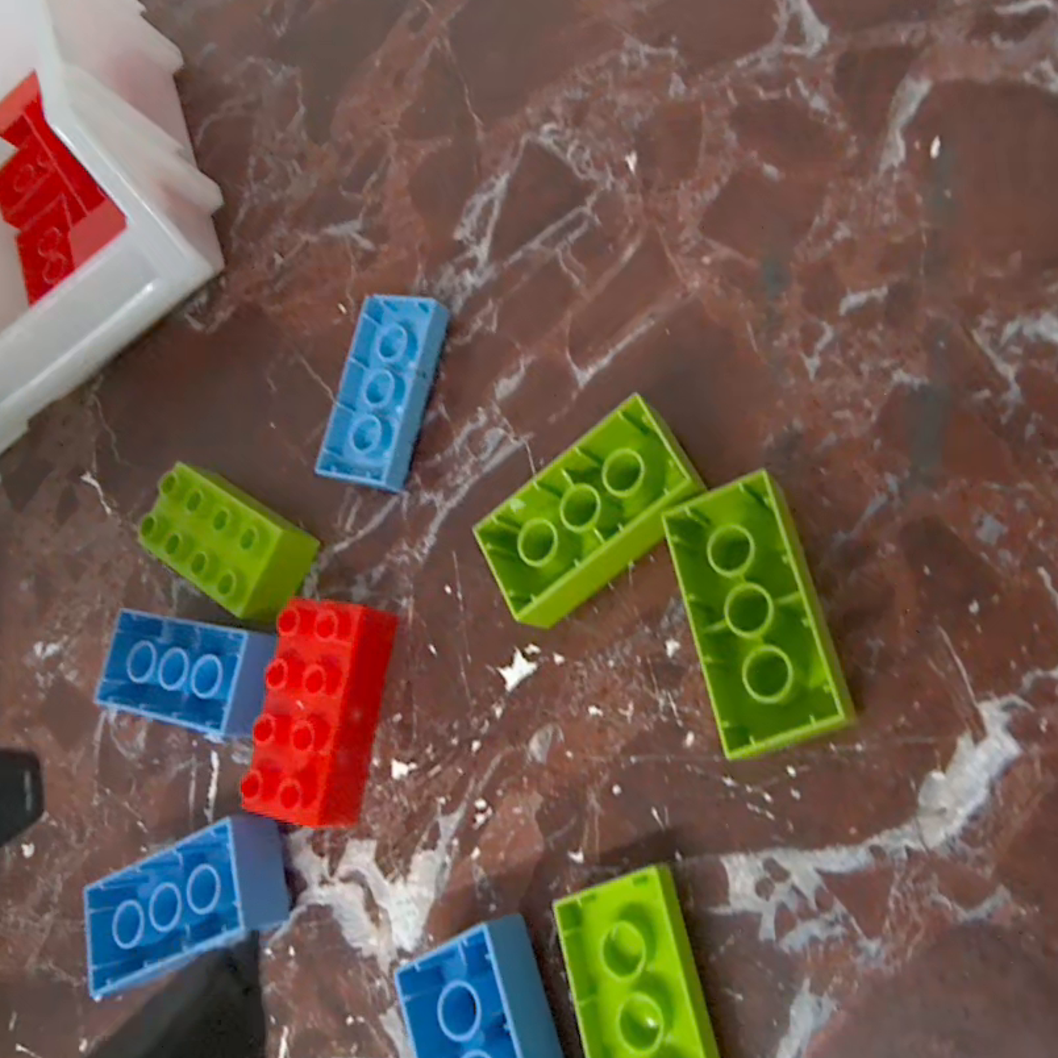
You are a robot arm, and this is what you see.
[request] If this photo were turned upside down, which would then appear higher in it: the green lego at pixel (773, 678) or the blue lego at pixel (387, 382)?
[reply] the green lego
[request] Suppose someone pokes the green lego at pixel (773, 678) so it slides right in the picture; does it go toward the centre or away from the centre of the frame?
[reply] away from the centre
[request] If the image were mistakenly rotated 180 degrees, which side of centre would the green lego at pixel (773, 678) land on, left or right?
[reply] left
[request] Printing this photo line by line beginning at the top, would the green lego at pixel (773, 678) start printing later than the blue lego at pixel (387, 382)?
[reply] yes
